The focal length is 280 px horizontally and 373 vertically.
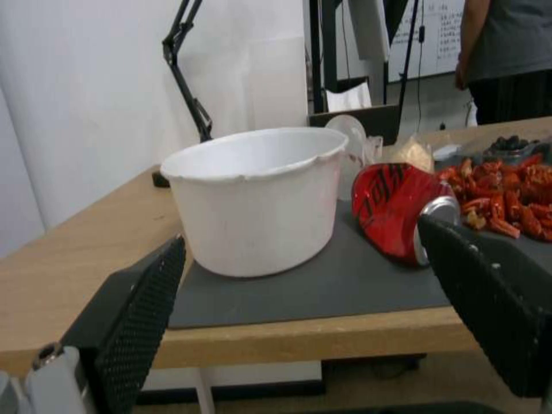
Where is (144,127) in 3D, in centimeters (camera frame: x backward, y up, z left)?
(-87.3, 19.1, 40.8)

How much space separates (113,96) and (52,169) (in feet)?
1.023

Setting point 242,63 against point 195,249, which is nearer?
point 195,249

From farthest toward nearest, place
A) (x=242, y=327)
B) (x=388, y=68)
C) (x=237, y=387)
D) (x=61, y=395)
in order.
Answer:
(x=388, y=68) > (x=237, y=387) > (x=242, y=327) > (x=61, y=395)

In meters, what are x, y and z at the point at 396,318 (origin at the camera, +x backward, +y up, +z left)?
(-0.245, -0.073, -0.109)

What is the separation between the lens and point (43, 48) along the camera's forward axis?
82.8 centimetres

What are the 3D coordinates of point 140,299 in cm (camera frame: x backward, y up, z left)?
(-8.5, -2.1, 4.1)

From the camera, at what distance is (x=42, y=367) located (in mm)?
63

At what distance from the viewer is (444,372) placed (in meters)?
1.125

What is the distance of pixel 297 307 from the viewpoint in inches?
10.74

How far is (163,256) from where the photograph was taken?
0.100m

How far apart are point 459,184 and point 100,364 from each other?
0.467m

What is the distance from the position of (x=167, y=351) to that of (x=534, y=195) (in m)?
0.447

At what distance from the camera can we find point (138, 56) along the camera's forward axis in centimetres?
81.6

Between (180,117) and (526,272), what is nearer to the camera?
(526,272)

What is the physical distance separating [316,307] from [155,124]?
77.4cm

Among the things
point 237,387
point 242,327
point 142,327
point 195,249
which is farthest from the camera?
point 237,387

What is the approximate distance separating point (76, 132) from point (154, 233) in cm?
65.1

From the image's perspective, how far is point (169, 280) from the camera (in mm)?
104

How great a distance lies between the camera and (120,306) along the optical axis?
0.079 m

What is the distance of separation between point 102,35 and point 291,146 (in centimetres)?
70.6

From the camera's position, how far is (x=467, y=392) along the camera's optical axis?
3.434ft

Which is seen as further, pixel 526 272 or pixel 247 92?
pixel 247 92
